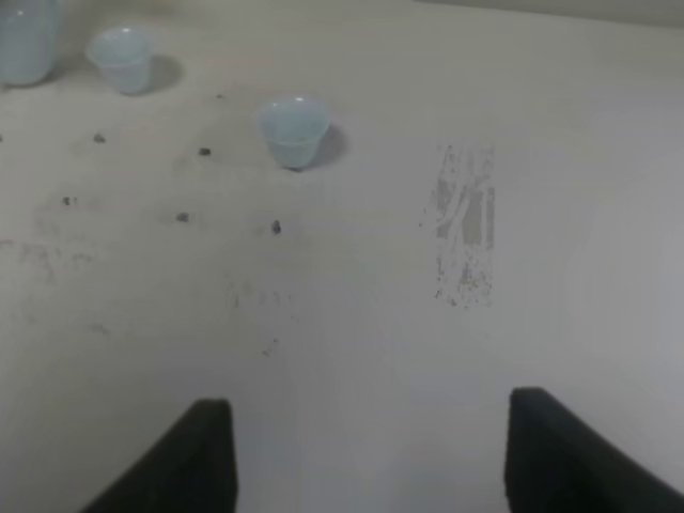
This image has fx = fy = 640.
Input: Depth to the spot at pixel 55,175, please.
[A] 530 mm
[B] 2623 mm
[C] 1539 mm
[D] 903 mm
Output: A
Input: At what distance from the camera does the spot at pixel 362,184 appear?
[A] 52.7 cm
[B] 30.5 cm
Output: A
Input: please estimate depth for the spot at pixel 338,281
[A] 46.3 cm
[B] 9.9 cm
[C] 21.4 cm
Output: A
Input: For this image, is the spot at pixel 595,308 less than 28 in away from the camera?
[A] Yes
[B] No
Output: A
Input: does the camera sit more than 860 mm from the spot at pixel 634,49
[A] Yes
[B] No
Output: B
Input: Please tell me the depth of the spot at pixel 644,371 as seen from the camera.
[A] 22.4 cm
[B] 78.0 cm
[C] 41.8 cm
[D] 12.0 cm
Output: C
